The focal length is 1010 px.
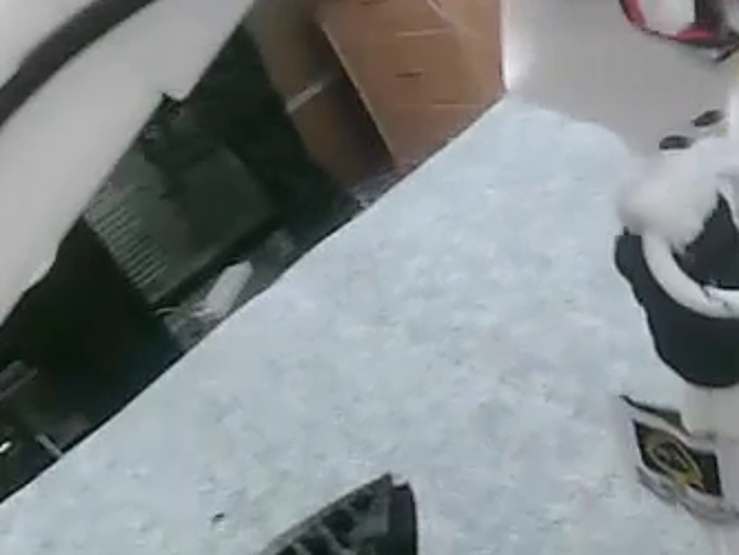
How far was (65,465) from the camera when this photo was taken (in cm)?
67.2

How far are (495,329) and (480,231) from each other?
0.124m

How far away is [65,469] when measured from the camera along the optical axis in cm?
66.6

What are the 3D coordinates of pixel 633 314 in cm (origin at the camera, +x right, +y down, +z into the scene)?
(13.1, 1.8, 49.0)

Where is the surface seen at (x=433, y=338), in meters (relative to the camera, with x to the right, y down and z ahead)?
(0.036, 0.034, 0.569)

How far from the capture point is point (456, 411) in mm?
497

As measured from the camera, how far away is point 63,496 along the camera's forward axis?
0.637 meters

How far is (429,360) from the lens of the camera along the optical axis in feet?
1.807

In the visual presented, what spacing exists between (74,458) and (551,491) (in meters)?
0.370

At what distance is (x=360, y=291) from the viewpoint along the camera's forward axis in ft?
2.188

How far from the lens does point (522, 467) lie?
43.8 centimetres

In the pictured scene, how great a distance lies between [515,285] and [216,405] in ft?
0.669

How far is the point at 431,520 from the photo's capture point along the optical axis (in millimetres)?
440

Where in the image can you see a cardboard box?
[398,43]
